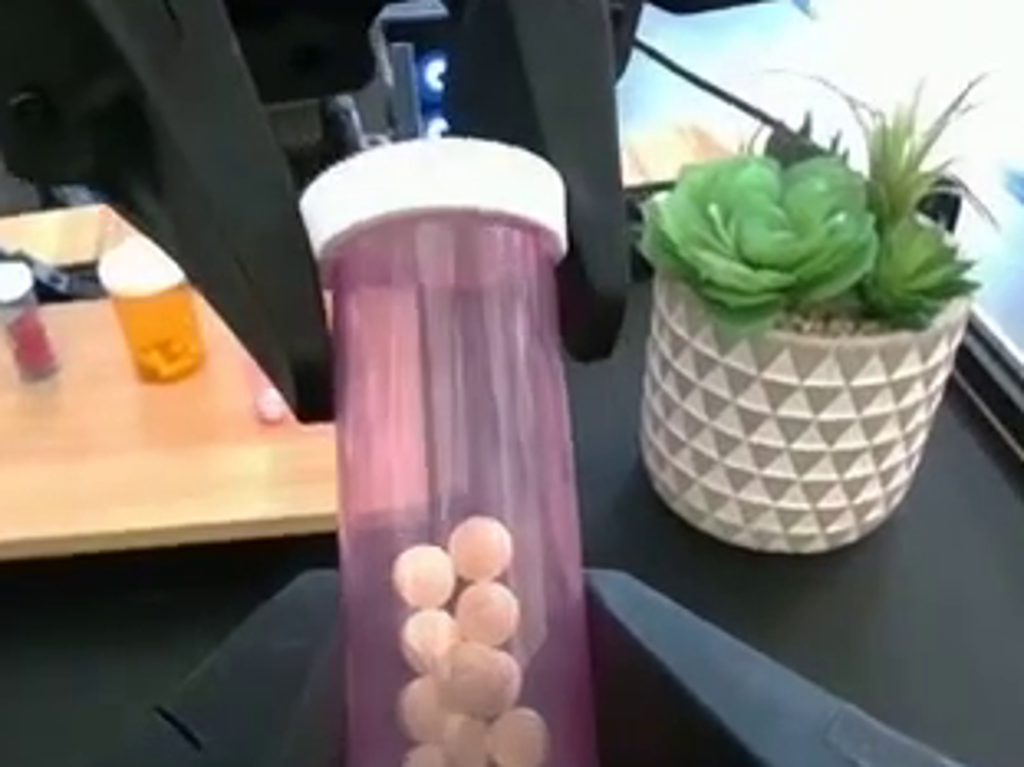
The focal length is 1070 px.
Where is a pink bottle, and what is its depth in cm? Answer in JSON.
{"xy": [436, 212], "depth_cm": 9.9}
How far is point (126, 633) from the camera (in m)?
0.507
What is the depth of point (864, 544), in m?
0.500
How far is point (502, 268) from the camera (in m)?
0.100
